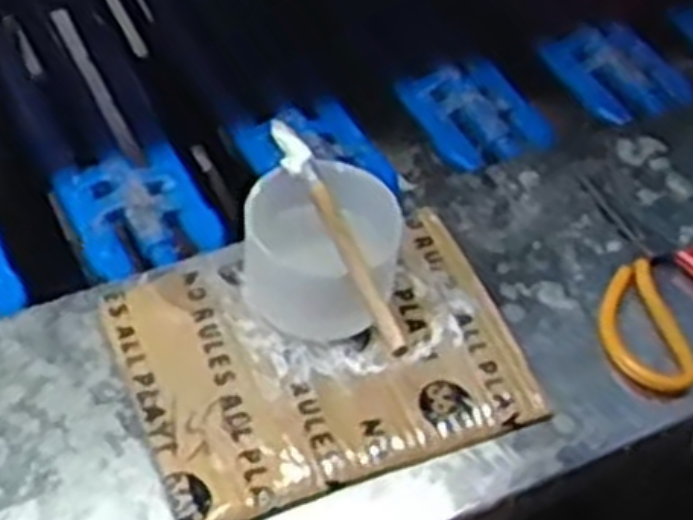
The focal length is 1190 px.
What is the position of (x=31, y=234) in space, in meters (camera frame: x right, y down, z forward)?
(-0.308, -0.024, 1.178)

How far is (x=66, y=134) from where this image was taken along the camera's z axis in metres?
0.963

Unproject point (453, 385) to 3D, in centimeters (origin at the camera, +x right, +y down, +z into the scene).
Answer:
(6.6, 7.7, 73.2)

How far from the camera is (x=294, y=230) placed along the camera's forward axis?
705 millimetres

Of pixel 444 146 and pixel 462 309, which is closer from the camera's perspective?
pixel 462 309

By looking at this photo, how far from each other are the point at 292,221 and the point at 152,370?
0.122 metres

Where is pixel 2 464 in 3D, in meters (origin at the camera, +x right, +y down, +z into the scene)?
(-0.194, 0.115, 0.681)

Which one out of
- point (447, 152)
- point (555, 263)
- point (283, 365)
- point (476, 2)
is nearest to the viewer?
point (283, 365)

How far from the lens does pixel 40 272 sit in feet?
3.713

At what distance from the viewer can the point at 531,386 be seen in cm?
74.4

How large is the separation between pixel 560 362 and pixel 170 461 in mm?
255

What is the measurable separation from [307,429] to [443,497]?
88 millimetres

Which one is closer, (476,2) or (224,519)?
(224,519)

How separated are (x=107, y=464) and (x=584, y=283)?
1.118ft

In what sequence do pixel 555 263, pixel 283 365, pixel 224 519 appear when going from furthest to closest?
pixel 555 263
pixel 283 365
pixel 224 519

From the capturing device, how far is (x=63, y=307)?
0.758m

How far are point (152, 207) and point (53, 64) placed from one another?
0.239m

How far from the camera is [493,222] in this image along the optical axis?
2.764ft

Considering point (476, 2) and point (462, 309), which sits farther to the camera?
point (476, 2)

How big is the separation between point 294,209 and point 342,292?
6.4cm

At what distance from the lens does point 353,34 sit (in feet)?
3.483

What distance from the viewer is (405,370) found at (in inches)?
28.96

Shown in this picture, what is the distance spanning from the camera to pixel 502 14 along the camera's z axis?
56.31 inches
